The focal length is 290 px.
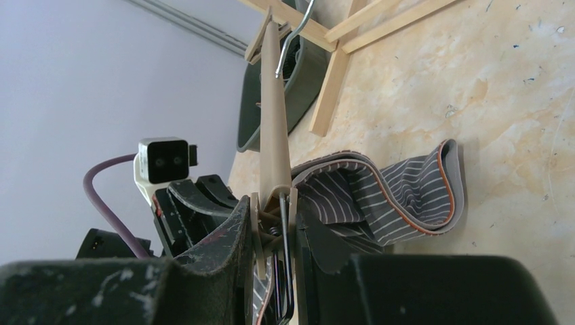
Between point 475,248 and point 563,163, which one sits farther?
point 475,248

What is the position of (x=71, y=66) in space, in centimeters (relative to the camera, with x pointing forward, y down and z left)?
(71.9, -24.5, 53.7)

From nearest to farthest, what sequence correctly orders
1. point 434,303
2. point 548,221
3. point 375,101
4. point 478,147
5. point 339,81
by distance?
point 434,303
point 548,221
point 478,147
point 375,101
point 339,81

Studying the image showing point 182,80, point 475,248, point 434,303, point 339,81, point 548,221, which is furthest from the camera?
point 182,80

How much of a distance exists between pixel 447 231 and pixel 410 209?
0.118ft

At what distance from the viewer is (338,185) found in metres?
0.203

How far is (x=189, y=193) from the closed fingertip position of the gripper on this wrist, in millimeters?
130

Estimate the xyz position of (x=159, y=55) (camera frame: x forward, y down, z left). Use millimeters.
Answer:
(821, -309, 363)

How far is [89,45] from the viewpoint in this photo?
0.742m

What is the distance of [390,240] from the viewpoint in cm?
20.7

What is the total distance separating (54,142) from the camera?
683 mm

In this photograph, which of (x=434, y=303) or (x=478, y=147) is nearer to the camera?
(x=434, y=303)

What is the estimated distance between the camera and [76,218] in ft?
2.235

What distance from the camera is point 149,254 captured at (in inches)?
11.15

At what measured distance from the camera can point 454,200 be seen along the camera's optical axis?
214 millimetres

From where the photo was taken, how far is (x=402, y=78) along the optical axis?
0.315m

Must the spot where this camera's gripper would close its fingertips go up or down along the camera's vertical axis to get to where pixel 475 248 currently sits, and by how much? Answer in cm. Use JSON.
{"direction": "down", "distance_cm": 3.7}

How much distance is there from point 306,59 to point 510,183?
1.067 feet

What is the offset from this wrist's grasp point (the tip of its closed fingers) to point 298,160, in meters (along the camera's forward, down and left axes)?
(0.326, -0.027, -0.022)

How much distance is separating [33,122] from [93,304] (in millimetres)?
863

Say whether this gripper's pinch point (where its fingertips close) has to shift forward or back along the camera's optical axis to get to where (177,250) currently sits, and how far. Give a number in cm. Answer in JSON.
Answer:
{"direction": "forward", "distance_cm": 8.7}

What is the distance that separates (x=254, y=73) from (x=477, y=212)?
2.130 ft

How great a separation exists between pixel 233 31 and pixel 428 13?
2.320 feet

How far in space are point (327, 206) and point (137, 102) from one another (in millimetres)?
749

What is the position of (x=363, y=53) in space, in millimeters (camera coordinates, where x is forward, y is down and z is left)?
(402, -153, -105)

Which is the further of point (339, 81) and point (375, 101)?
point (339, 81)

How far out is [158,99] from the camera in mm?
804
